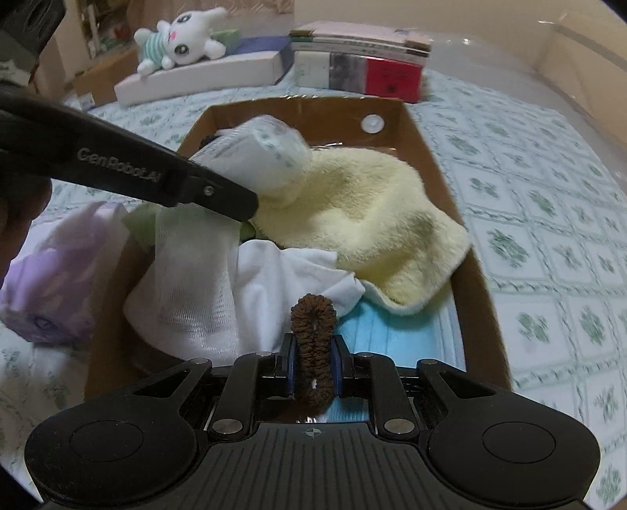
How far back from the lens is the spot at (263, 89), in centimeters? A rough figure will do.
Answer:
Approximately 41 centimeters.
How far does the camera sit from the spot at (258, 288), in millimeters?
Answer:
Approximately 151 millimeters.
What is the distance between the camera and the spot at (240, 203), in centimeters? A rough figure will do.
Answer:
Approximately 15 centimeters.
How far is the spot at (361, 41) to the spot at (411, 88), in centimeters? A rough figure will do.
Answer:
Approximately 11 centimeters.
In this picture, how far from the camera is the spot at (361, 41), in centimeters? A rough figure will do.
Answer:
Approximately 35 centimeters.
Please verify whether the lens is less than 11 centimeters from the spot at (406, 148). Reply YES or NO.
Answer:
NO.
